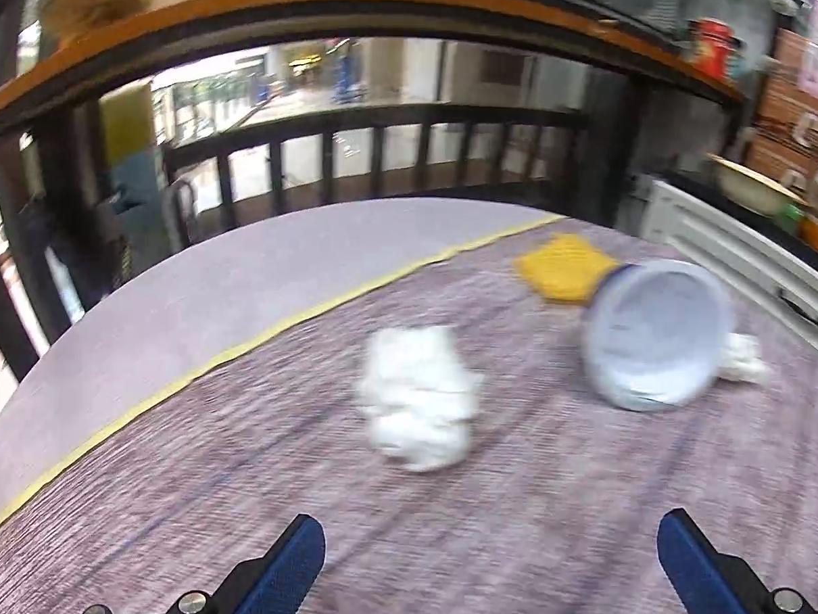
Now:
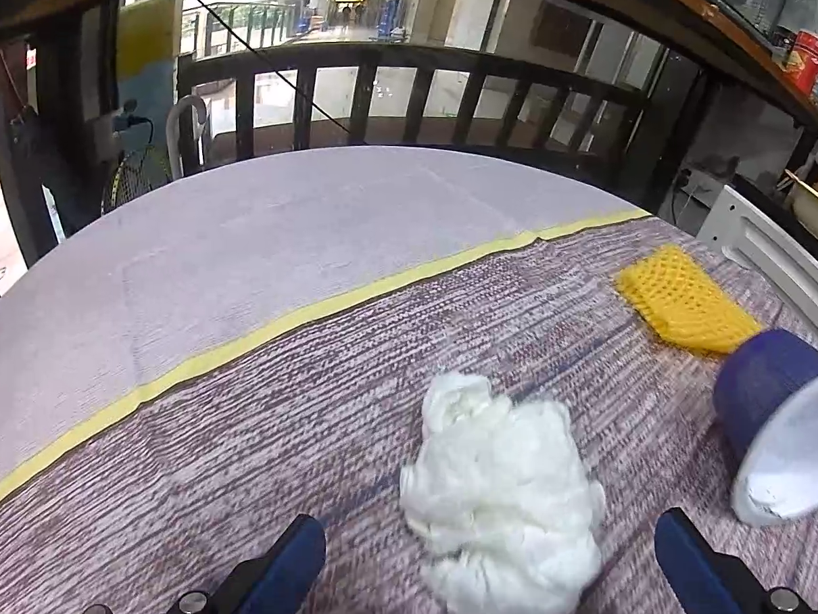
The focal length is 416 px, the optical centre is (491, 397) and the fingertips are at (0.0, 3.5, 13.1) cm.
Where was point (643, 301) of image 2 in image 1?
[535, 274]
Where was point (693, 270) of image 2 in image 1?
[584, 248]
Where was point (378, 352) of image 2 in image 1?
[345, 332]
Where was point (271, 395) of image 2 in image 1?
[278, 363]
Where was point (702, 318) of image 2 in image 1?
[583, 276]
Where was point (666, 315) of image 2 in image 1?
[554, 281]
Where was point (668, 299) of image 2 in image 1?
[556, 270]
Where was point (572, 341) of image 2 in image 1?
[480, 310]
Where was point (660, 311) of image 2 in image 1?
[549, 279]
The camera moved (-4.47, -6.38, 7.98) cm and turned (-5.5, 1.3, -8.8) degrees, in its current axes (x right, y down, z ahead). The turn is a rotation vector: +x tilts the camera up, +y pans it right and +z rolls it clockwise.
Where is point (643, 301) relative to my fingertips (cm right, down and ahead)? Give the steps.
Same point in image 1: (535, 274)
Lens distortion: too large to triangulate
Estimated depth: about 23.0 cm
Right of the camera: about 9.0 cm
Down from the camera: about -5.7 cm
Offset = (right, down, depth) - fingertips = (9.0, -5.7, 23.0) - (0.0, 3.5, 13.1) = (9.0, -9.2, 9.9) cm
Between the fingers? no
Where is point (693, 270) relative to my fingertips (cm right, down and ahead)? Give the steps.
Same point in image 1: (584, 248)
Lens distortion: too large to triangulate
Estimated depth: about 25.3 cm
Right of the camera: about 14.0 cm
Down from the camera: about -8.7 cm
Offset = (right, down, depth) - fingertips = (14.0, -8.7, 25.3) - (0.0, 3.5, 13.1) = (14.0, -12.2, 12.2) cm
Between the fingers? no
